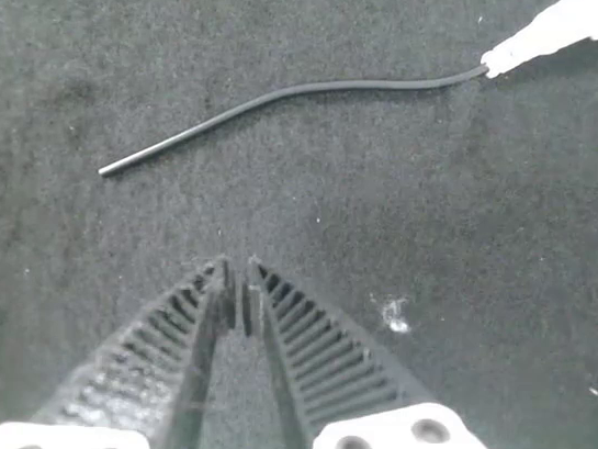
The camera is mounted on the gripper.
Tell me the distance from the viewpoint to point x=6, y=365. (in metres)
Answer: Roughly 0.16 metres
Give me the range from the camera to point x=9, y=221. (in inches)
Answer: Roughly 6 inches
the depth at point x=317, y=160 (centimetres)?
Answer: Roughly 16 centimetres
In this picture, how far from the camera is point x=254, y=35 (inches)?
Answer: Roughly 6 inches
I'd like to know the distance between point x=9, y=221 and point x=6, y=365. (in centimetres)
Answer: Roughly 5 centimetres
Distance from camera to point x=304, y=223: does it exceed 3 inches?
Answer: Yes
